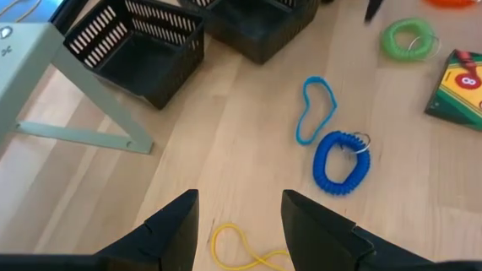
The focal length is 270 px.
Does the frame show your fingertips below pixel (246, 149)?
yes
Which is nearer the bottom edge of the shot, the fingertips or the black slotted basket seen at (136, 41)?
the fingertips
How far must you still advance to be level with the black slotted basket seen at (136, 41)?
11.8 inches
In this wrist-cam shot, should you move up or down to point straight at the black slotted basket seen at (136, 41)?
up
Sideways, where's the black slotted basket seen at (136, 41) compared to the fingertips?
left 4.6 inches
